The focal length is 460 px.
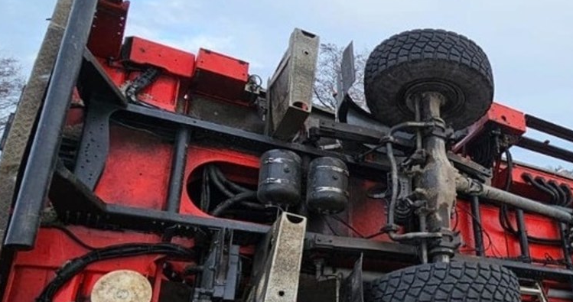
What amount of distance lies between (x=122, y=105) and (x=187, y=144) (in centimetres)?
42

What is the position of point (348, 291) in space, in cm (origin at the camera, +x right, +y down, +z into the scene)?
(36, 82, 257)

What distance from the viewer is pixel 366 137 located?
3.20 metres

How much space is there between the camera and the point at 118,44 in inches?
124

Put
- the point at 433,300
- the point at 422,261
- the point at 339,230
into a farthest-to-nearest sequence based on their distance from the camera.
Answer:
the point at 339,230, the point at 422,261, the point at 433,300

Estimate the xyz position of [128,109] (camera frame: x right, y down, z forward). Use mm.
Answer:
(-909, -236, 2847)

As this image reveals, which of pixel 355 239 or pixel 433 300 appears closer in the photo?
pixel 433 300

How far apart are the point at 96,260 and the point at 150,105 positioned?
1.01 metres

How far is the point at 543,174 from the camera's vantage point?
14.5ft

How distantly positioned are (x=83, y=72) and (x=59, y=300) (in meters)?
1.20

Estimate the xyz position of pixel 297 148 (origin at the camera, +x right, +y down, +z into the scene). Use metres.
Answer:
(0.08, -0.01, 3.07)

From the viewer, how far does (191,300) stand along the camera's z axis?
259 cm

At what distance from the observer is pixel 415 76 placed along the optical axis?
3026 millimetres

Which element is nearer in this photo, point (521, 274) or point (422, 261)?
point (422, 261)

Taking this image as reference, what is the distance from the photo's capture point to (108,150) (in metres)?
2.77

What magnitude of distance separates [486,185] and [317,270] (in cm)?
164

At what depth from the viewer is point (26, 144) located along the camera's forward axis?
6.95 feet

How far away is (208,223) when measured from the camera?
261cm

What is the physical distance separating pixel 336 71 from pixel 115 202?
1670 cm

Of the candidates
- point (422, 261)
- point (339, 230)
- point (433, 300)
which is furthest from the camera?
point (339, 230)

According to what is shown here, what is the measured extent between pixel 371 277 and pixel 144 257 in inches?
56.9

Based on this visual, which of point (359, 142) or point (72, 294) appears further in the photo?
point (359, 142)

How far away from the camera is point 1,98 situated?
1340 centimetres
